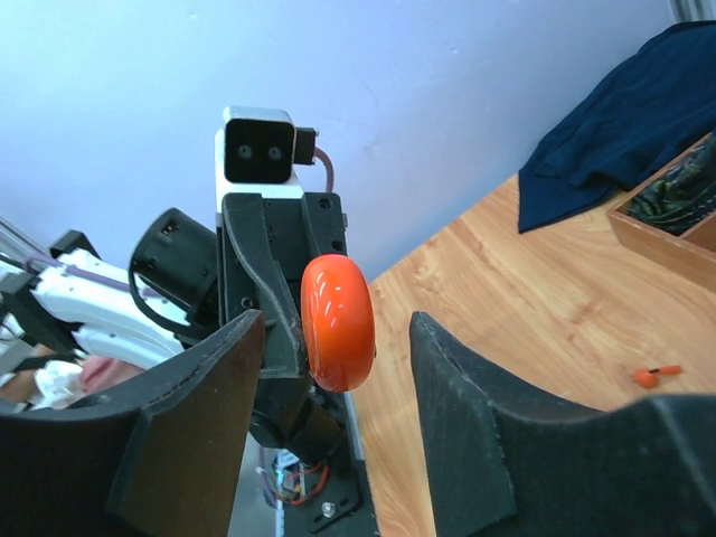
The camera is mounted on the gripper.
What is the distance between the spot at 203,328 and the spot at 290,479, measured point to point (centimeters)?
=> My estimate is 27.6 cm.
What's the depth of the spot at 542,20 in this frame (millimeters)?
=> Estimated at 644 mm.
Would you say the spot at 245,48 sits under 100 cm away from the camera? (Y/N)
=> Y
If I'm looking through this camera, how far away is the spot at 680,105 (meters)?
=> Approximately 0.544 m.
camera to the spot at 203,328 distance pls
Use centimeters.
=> Around 35.2 cm.
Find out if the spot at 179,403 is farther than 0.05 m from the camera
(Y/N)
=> Y
